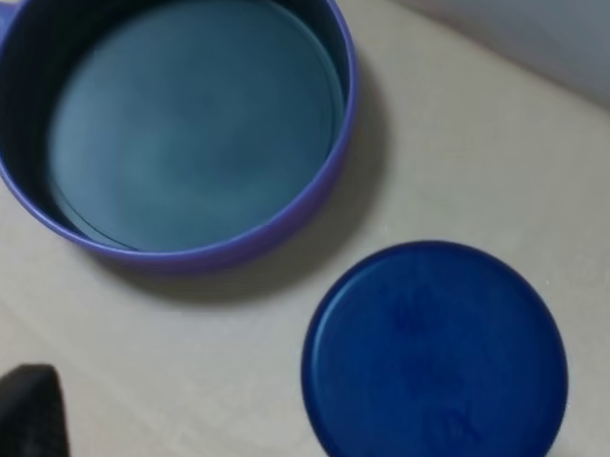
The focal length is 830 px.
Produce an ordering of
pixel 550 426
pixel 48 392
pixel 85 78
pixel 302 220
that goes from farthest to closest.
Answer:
pixel 85 78
pixel 302 220
pixel 550 426
pixel 48 392

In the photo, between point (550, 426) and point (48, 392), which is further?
point (550, 426)

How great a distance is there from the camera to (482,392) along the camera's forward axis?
14.3 cm

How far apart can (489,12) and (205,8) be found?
4.81 inches

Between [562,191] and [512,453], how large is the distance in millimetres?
212

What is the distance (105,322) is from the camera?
329mm

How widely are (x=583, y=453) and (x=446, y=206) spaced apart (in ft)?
0.348

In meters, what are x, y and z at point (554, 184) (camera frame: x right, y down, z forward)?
(0.102, -0.018, 0.334)

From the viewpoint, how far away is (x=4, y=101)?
0.330 meters

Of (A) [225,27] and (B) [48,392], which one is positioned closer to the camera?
(B) [48,392]

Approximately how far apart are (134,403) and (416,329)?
0.197 meters

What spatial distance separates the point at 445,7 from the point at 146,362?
19.4cm

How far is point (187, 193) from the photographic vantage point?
13.47 inches

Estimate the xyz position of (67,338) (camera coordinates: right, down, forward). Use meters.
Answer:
(-0.090, 0.042, 0.328)

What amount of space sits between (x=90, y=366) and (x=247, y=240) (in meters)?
0.082

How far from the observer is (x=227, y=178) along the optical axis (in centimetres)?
34.3

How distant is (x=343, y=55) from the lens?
327 millimetres

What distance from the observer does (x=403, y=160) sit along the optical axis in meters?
0.340

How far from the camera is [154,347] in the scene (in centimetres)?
32.5

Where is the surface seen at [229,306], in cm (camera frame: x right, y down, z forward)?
(-2.9, 3.0, 32.7)

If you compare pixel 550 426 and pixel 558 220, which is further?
pixel 558 220

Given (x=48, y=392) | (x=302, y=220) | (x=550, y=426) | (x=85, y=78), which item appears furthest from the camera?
(x=85, y=78)

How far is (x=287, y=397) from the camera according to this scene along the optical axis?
1.038 ft
